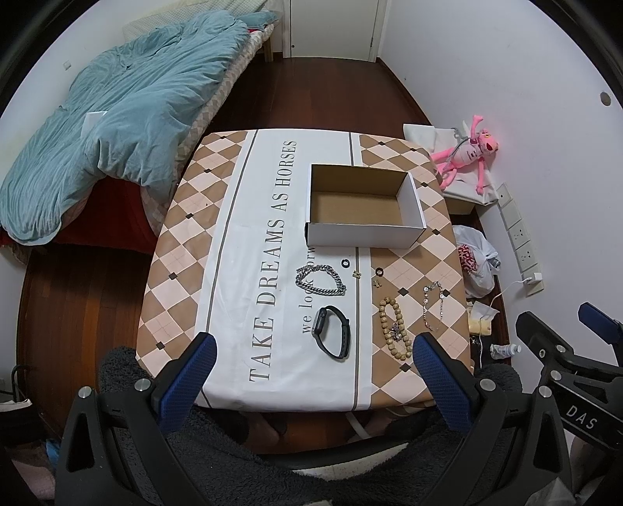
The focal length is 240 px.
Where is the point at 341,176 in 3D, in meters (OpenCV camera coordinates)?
(0.049, -0.152, 0.392)

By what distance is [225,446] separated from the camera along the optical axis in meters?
0.245

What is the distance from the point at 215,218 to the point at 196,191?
9.3 cm

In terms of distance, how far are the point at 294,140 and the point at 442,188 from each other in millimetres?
531

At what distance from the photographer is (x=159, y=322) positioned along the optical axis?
324 millimetres

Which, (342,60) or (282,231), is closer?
(282,231)

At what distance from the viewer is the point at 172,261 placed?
0.367 m

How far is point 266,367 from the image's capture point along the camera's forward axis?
12.23 inches

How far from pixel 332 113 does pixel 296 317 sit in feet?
4.498

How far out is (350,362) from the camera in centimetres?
31.8

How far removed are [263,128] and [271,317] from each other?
1204 mm

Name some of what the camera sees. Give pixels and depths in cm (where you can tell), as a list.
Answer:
- thin silver necklace [433, 308]
- empty white cardboard box [364, 206]: 42.0 cm
- wooden bead bracelet [395, 329]
- teal duvet [117, 129]
- silver chain bracelet [320, 281]
- table [234, 273]: 36.4 cm

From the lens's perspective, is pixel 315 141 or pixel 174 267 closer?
pixel 174 267

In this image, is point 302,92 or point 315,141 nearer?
point 315,141

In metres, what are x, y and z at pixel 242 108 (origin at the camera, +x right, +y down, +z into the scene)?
(-0.454, -1.010, 1.259)

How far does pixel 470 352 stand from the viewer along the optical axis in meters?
0.696

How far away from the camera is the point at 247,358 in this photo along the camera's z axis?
31.4cm

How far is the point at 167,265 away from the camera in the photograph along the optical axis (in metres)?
0.363
